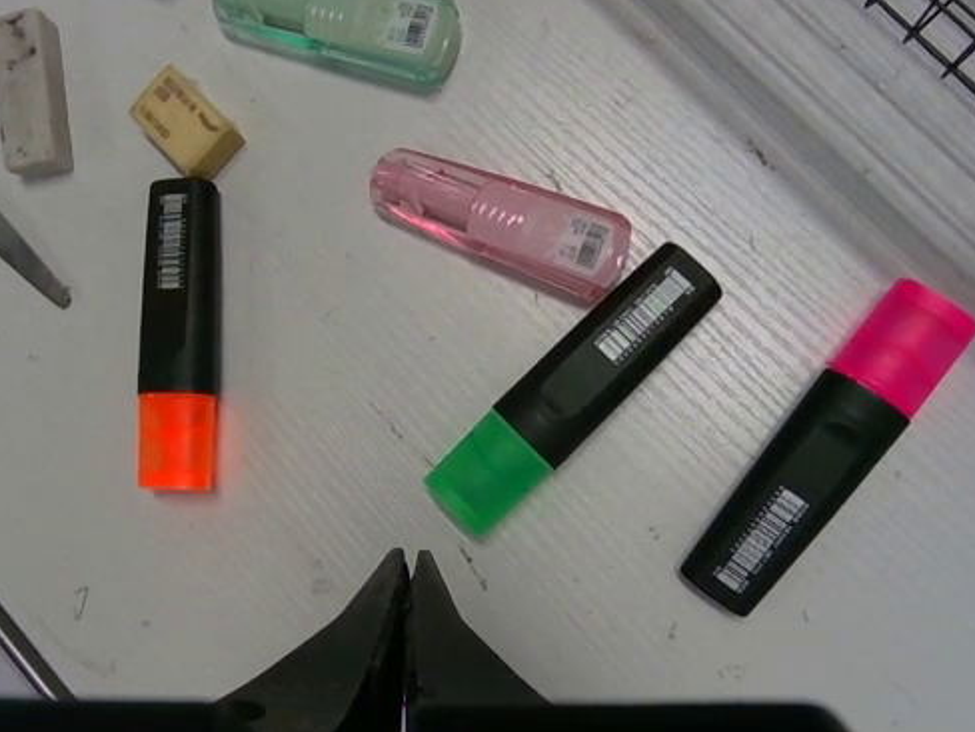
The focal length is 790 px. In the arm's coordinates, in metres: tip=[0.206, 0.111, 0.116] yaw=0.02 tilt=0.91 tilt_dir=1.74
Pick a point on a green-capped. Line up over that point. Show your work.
Green-capped: pixel (580, 387)
Where the gripper would land: (487, 536)
Gap right in the picture ≈ 0.030 m
Gap up in the picture ≈ 0.046 m
Picture right, in the arm's axes = (cos(yaw), sin(yaw)) = (cos(0.02), sin(0.02)) = (1.000, 0.020)
Picture up, in the arm's axes = (-sin(yaw), cos(yaw)) = (-0.020, 1.000)
Move = gap right × picture right + gap up × picture up = 0.030 × (1.000, 0.020) + 0.046 × (-0.020, 1.000) = (0.029, 0.047) m
New position = tip + move = (0.206, 0.111) + (0.029, 0.047) = (0.235, 0.158) m
Length of the move = √(0.029² + 0.047²) = 0.055 m
Lined up before the move (within 0.02 m)? 0.055 ≥ 0.02, so no
